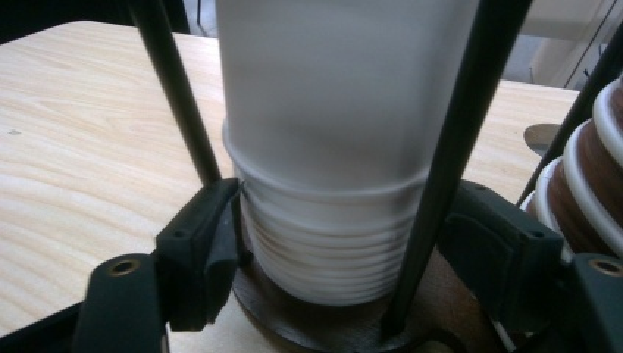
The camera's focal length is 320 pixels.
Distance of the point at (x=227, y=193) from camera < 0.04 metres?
no

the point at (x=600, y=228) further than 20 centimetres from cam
no

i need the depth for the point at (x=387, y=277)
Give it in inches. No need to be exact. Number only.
4

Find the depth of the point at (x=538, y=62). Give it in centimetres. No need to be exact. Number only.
145

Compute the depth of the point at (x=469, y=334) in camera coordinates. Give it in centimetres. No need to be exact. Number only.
11

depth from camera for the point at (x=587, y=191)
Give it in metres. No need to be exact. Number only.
0.08

